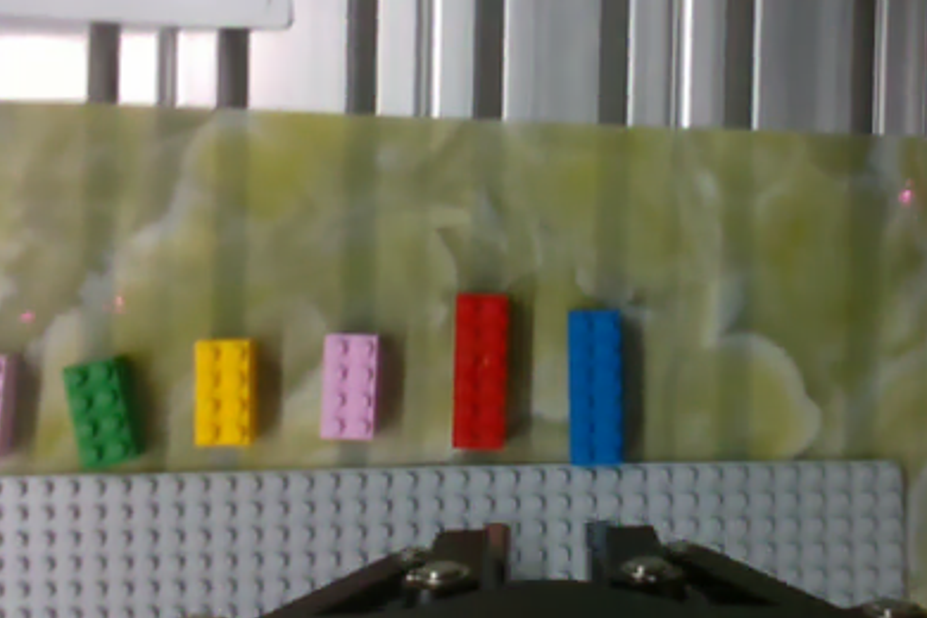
**If the robot kept only the left half of the image, would the green block @ (101, 391) still be visible?**
yes

**To remove the green block @ (101, 391) from the shot by discarding one half, left or right, which half goes?**
left

**From the camera's view, to catch the red block @ (481, 336) before it topples sideways into the yellow block @ (222, 355), put the support on its left or right side?**
left

**If the blue brick @ (597, 414) and the yellow block @ (222, 355) swapped places, which one would move leftward in the picture, the blue brick @ (597, 414) or the yellow block @ (222, 355)?**
the blue brick

